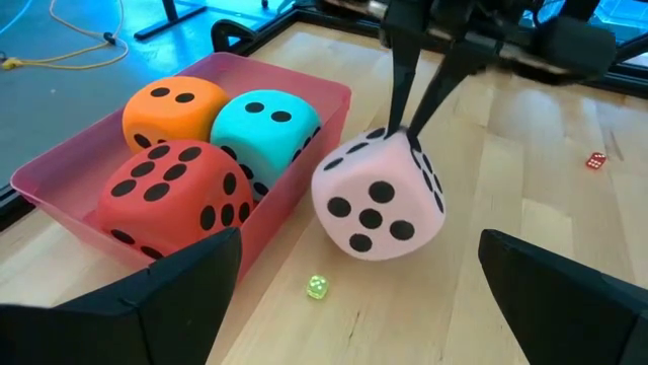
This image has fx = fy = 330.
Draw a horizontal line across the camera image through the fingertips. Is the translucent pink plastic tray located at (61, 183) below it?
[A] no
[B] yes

[A]

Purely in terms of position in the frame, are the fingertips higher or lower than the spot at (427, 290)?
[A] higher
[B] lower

[A]

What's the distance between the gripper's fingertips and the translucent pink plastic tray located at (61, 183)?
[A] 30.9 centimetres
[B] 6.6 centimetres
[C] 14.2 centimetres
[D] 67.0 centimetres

[A]

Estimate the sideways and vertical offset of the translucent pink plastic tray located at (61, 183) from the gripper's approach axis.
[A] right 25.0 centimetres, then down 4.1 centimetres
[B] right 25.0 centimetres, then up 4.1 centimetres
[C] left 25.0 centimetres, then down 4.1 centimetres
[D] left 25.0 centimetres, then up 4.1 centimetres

[C]

